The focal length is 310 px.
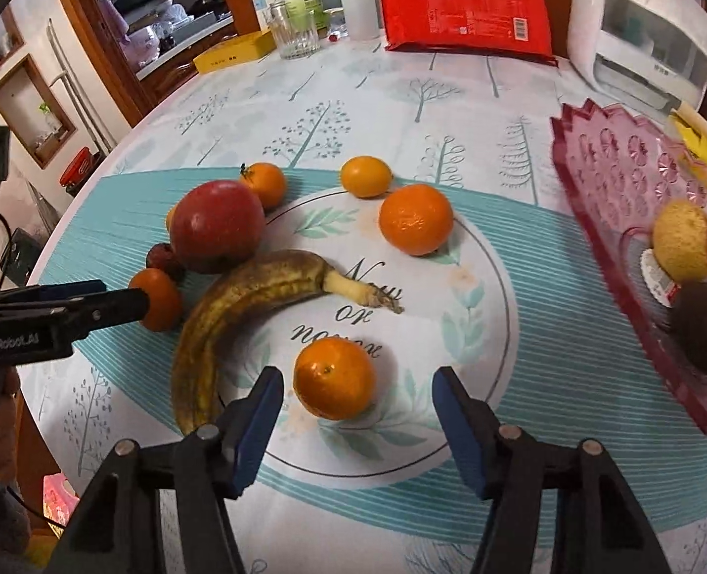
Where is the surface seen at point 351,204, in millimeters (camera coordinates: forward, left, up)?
(217, 1, 61)

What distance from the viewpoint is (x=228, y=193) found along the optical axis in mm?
166

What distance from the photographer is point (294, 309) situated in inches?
7.21

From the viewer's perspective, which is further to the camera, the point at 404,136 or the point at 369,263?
the point at 404,136

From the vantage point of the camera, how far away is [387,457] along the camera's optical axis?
136 millimetres

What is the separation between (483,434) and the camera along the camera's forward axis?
0.071 m

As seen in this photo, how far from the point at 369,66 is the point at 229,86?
241mm

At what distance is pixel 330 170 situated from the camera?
0.239 meters

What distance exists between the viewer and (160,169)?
0.305 meters

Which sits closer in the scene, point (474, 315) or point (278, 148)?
point (474, 315)

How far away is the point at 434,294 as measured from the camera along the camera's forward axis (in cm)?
17.4

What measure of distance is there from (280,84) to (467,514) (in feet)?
1.654

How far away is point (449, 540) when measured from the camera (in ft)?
0.353

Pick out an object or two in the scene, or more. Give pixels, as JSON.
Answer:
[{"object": "red packet", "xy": [467, 7]}, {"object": "pink tray", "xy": [618, 185]}]

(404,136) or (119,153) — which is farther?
(119,153)

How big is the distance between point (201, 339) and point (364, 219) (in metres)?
0.133

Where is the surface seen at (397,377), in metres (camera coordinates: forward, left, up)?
(0.155, -0.023, -0.048)

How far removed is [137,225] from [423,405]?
317 mm
